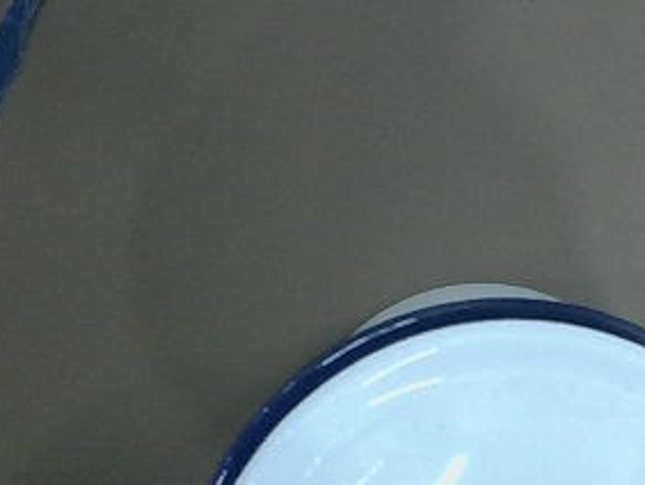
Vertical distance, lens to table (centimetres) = 27.8
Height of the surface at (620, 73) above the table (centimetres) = 0.0
